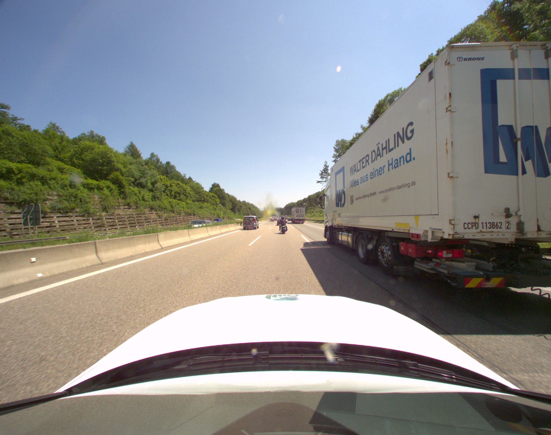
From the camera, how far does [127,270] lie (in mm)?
6103

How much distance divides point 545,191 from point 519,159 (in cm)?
50

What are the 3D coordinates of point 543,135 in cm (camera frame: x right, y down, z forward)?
(326, -99, 255)

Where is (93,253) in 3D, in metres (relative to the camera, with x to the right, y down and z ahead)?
(-6.31, 1.24, 6.98)

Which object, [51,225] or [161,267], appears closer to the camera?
[161,267]

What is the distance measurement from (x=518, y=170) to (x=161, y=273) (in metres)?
7.30

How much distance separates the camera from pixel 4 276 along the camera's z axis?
4691 millimetres

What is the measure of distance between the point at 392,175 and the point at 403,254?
1749mm

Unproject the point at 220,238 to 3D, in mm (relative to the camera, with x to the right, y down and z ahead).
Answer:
(-4366, 1638, 15378)

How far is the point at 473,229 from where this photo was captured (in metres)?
2.72

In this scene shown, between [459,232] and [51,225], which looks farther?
[51,225]

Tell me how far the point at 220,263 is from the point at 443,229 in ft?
19.2

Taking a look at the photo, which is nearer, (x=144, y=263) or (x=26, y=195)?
(x=144, y=263)

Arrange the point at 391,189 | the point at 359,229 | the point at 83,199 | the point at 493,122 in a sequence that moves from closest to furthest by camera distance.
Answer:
the point at 493,122, the point at 391,189, the point at 359,229, the point at 83,199

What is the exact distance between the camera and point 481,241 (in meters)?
2.95

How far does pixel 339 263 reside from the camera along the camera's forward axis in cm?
651

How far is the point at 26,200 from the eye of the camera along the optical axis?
78.1ft

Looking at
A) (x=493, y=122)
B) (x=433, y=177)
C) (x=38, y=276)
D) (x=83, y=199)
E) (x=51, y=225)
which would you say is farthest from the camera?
(x=83, y=199)

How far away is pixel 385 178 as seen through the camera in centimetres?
496

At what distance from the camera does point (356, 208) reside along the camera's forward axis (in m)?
6.90

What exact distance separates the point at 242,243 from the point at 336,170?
6.80 meters

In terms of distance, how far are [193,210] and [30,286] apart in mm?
68603

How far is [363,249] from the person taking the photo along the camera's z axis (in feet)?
22.1
